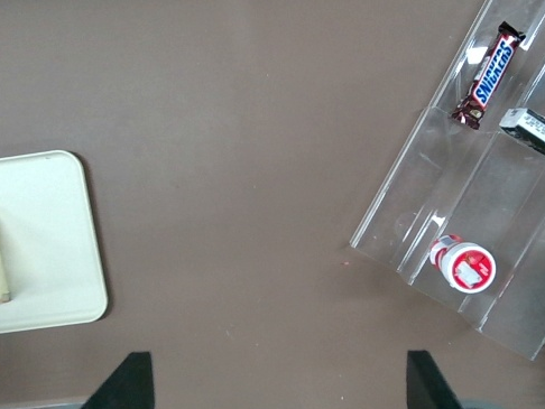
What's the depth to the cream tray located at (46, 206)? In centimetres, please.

Roughly 65.6cm from the viewpoint.

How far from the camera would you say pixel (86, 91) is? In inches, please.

Roughly 25.0in.

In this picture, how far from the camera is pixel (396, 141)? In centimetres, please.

That's 59.9cm.

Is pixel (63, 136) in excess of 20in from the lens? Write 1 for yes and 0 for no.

1

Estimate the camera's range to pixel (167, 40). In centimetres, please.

About 61.7cm from the camera.

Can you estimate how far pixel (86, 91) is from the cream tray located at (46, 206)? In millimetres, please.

Around 171mm, point to point.

